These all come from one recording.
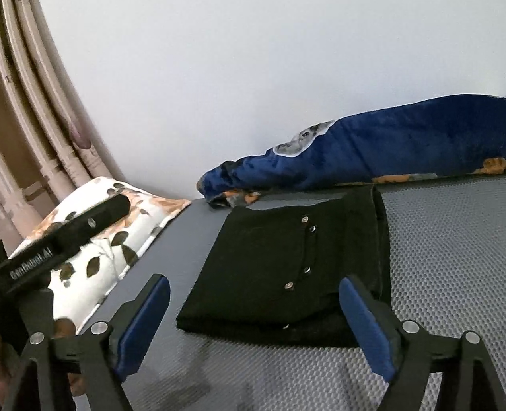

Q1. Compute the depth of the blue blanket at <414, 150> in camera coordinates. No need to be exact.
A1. 319 mm

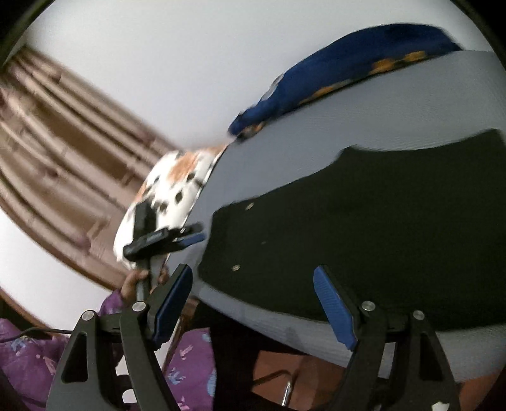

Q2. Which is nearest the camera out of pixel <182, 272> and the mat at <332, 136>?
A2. pixel <182, 272>

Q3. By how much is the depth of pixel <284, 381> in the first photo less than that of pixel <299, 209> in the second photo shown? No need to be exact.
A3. 83 mm

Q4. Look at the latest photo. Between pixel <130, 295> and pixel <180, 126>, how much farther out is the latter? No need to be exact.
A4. 637 mm

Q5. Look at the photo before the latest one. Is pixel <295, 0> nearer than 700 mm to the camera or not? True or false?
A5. true

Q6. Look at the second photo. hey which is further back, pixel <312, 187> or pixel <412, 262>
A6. pixel <312, 187>

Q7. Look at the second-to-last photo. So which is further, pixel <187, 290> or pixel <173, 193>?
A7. pixel <173, 193>

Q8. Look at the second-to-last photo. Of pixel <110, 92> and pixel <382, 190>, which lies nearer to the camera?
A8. pixel <382, 190>

